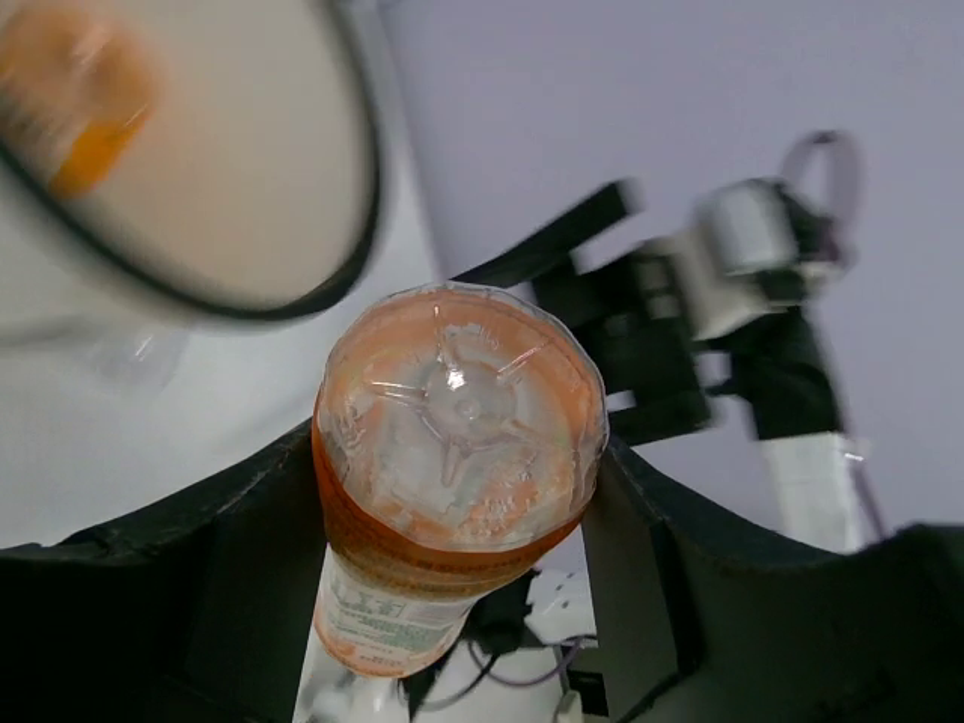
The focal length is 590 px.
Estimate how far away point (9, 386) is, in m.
0.343
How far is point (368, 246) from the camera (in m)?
0.273
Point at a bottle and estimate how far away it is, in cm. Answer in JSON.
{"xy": [460, 430], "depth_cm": 10.7}
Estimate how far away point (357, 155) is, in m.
0.294
